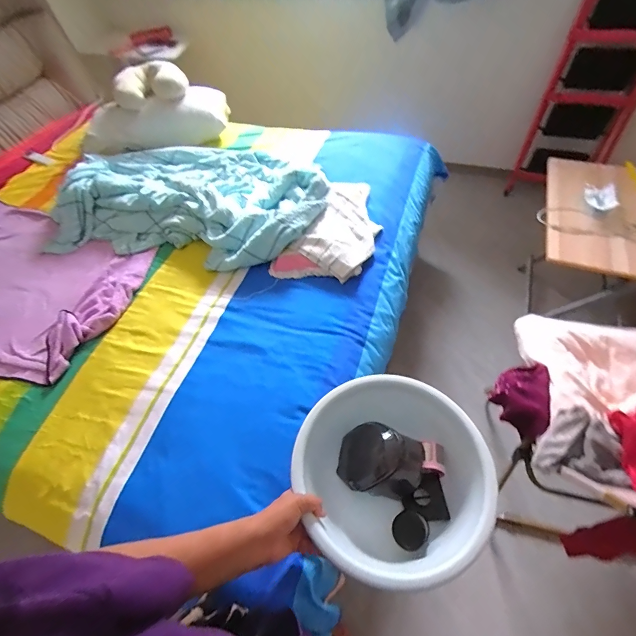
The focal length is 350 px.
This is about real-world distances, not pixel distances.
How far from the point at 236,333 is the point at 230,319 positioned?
0.066 metres

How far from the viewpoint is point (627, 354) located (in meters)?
1.018

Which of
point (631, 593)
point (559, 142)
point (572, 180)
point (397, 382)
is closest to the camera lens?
point (397, 382)

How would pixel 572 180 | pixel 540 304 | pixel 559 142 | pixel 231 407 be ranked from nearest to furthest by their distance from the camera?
1. pixel 231 407
2. pixel 572 180
3. pixel 540 304
4. pixel 559 142

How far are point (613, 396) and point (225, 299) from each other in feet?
3.851

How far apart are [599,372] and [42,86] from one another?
239.2cm

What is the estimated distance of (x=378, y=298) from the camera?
1067 millimetres

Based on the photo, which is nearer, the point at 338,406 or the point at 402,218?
the point at 338,406

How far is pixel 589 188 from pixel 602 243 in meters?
0.299

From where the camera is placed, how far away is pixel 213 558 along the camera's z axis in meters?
0.406

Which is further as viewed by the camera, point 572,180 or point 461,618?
point 572,180

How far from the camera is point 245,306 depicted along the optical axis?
43.19 inches

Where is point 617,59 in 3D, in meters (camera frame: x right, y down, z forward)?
(1.450, -1.251, 1.678)

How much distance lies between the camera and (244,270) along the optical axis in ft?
3.800

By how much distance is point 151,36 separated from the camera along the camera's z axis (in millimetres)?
1797

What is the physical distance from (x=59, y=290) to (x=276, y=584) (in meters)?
1.157

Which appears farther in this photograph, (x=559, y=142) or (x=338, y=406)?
(x=559, y=142)

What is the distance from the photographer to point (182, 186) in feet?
4.213

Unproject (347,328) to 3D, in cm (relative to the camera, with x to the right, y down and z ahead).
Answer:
(8.7, 2.9, 101.8)

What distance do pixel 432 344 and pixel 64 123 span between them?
2387mm

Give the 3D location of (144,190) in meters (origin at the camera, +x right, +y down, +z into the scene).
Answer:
(-0.610, -0.450, 1.220)

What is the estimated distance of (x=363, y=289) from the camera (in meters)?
1.067

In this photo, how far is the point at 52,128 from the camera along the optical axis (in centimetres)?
176.1
